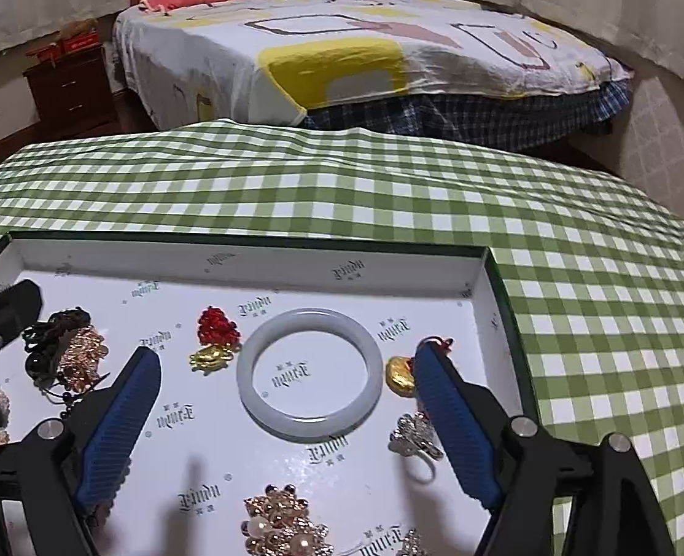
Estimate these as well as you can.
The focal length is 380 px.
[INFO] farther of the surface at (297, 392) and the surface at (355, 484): surface at (297, 392)
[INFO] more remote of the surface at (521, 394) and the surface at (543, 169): surface at (543, 169)
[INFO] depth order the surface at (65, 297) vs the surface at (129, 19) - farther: surface at (129, 19)
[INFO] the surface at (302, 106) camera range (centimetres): 43.0
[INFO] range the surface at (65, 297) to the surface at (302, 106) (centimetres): 35.1
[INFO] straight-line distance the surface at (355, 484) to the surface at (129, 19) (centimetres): 197.4
